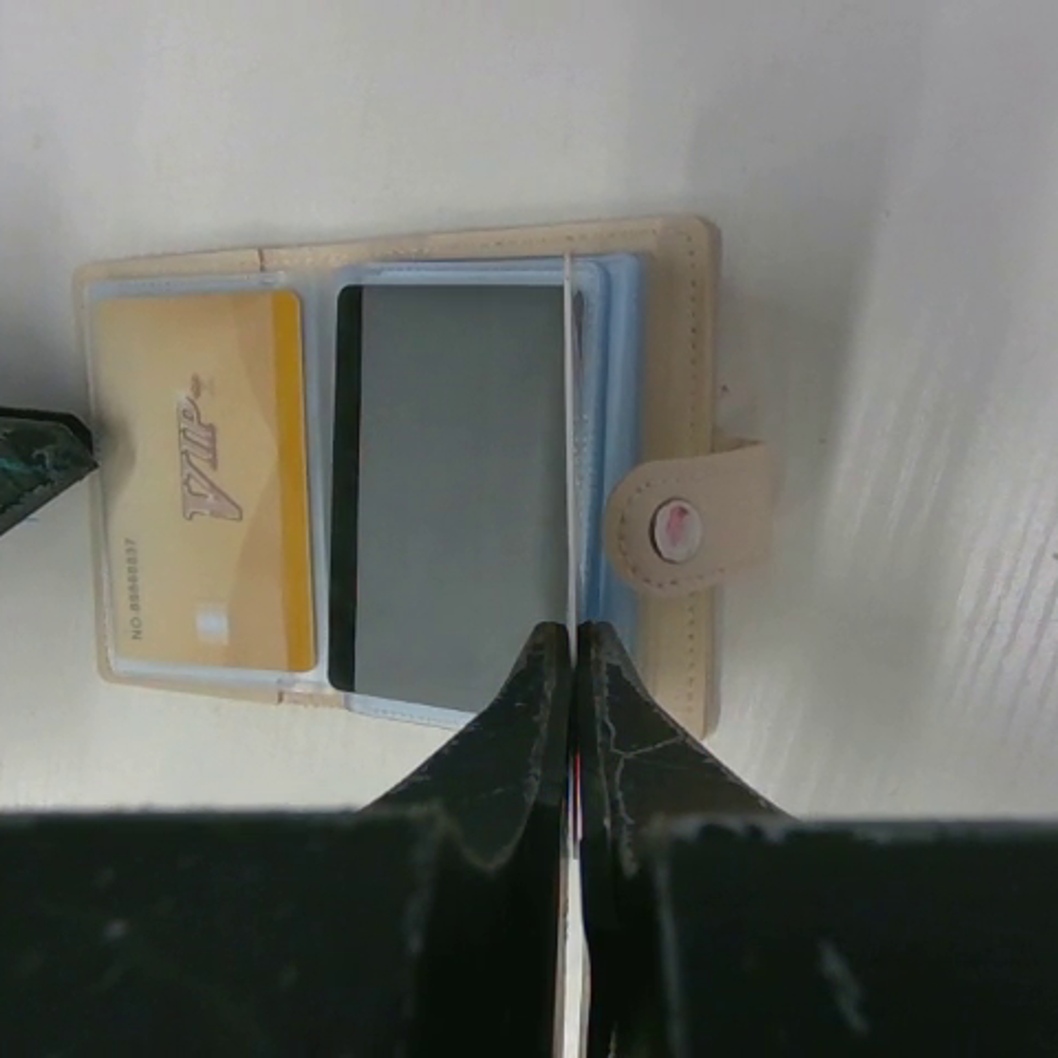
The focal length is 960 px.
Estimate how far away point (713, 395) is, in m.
0.188
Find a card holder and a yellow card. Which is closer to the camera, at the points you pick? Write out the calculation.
Card holder: pixel (668, 505), depth ≈ 15.2 cm
Yellow card: pixel (195, 353), depth ≈ 22.0 cm
Compare the depths: 15.2 < 22.0
Closer: card holder
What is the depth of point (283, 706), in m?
0.233
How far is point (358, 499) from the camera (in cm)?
20.3
